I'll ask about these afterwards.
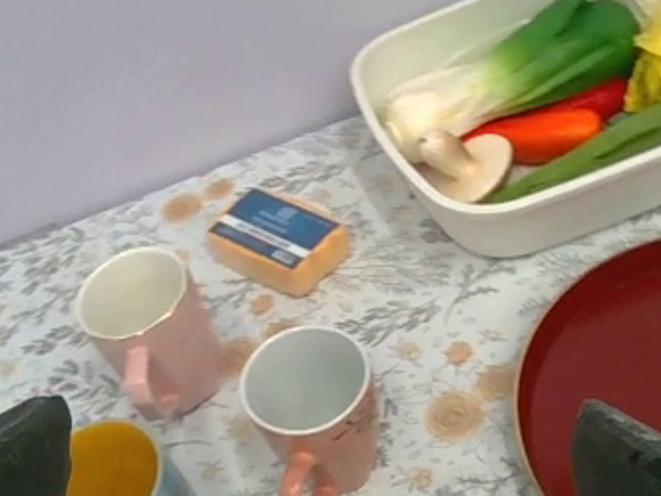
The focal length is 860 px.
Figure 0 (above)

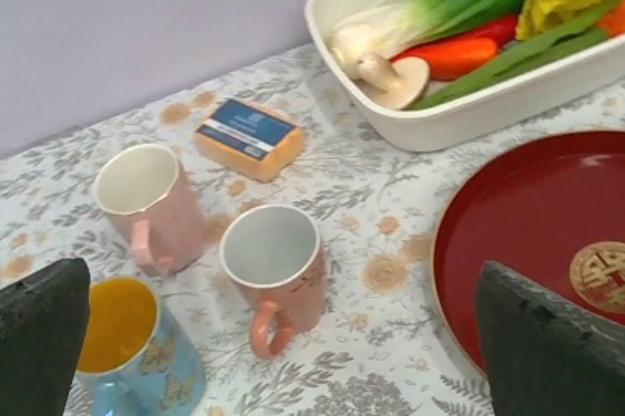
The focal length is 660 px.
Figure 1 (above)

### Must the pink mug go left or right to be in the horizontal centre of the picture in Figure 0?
right

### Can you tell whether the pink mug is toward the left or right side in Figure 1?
left

